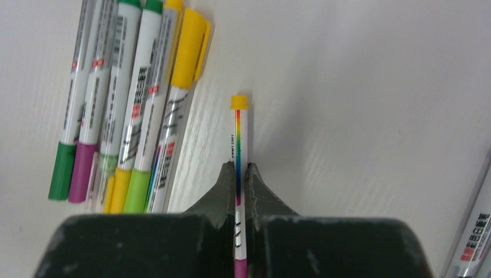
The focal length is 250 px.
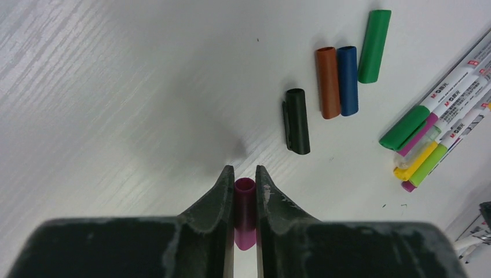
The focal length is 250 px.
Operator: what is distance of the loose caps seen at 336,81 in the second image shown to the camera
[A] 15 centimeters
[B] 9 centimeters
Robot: A
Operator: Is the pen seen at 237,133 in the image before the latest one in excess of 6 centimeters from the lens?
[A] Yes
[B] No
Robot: A
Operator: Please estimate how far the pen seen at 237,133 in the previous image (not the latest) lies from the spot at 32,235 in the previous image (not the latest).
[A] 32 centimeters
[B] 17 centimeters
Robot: B
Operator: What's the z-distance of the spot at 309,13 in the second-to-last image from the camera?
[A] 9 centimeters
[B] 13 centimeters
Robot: B
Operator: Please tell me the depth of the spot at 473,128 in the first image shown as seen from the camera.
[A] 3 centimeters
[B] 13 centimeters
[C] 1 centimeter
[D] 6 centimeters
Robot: B
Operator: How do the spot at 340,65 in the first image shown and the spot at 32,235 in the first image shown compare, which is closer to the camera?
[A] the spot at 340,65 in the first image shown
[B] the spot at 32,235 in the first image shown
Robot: A
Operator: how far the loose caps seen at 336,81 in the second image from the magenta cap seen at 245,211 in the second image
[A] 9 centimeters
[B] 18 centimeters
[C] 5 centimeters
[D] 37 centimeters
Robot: A
